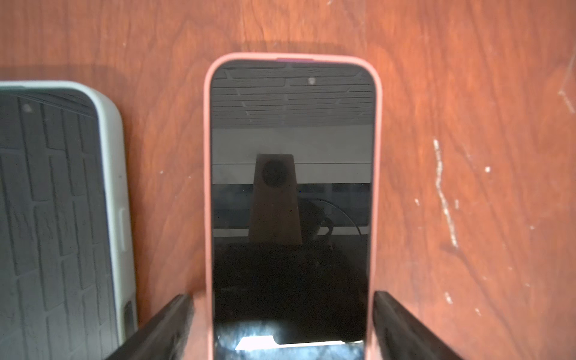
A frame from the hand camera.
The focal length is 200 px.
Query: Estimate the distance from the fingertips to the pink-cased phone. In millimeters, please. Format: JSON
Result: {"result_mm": 102}
